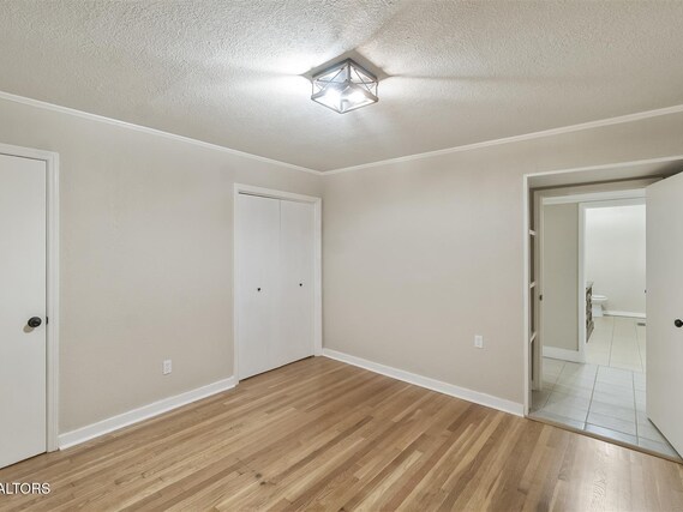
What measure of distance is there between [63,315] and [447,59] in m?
3.04

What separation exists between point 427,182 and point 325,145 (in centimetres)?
117

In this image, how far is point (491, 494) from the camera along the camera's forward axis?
2029 mm

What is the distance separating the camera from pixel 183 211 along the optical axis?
3.00 meters

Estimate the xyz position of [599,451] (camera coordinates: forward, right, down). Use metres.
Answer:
(2.49, 1.87, 1.43)

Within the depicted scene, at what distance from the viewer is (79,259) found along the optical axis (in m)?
2.38

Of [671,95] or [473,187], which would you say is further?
[473,187]

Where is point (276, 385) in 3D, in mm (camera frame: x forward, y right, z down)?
(3514, -712, 1402)

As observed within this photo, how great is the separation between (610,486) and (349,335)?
8.81 feet

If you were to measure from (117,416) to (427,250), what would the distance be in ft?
10.6

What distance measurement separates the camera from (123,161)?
2.61 meters

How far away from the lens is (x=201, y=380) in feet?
10.4

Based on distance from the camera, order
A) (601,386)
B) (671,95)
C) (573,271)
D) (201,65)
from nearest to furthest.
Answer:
(201,65) → (671,95) → (601,386) → (573,271)

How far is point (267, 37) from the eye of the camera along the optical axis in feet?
5.12

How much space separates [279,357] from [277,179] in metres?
2.19

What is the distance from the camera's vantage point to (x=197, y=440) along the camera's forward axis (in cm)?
246

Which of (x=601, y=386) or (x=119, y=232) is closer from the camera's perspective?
(x=119, y=232)

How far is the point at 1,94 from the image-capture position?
6.65 ft

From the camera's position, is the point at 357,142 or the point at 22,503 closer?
the point at 22,503

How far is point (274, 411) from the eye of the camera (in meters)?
2.94

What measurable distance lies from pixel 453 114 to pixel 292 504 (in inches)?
111

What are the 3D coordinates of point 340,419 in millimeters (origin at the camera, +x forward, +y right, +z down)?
(2857, -20, 1421)

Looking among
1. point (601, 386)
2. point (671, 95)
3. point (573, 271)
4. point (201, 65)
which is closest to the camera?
point (201, 65)
